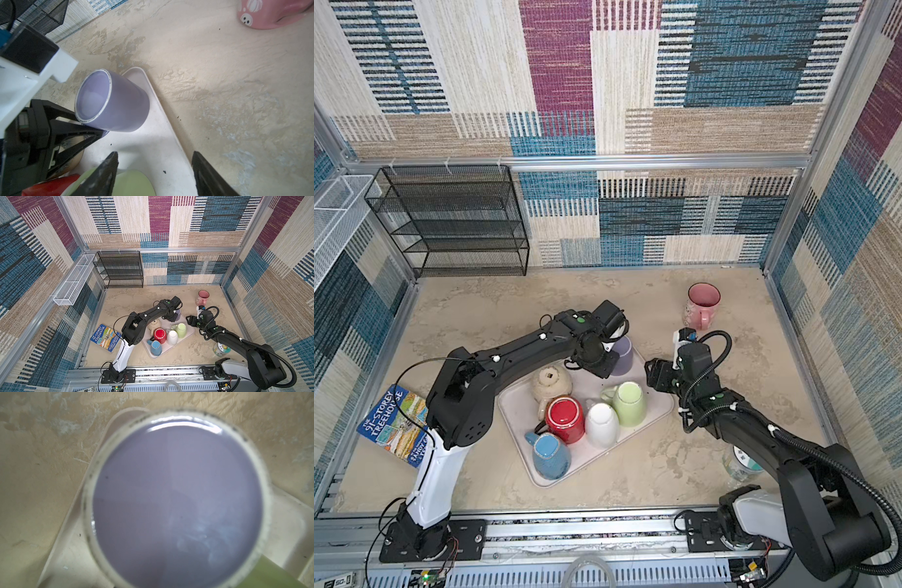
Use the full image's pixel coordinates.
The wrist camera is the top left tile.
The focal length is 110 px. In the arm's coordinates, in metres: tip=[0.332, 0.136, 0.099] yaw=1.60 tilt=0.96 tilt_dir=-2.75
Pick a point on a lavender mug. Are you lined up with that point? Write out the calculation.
Lavender mug: pixel (119, 104)
Spot straight below the gripper: (179, 153)
Offset right in the picture ≈ -0.055 m
Offset up in the picture ≈ 0.057 m
Picture right, in the arm's axes = (cos(yaw), sin(yaw)) = (cos(1.60), sin(1.60)) = (-0.029, 1.000)
Picture up, in the arm's axes = (-sin(yaw), cos(yaw)) = (-1.000, -0.029)
Move = offset right × picture right + offset up × picture up = -0.055 × (-0.029, 1.000) + 0.057 × (-1.000, -0.029) = (-0.055, -0.057) m
New position = tip + move = (0.332, 0.136) + (-0.055, -0.057) = (0.277, 0.079) m
Distance to move = √((-0.055)² + (-0.057)²) = 0.079 m
Lined up (within 0.02 m)? 0.079 ≥ 0.02, so no
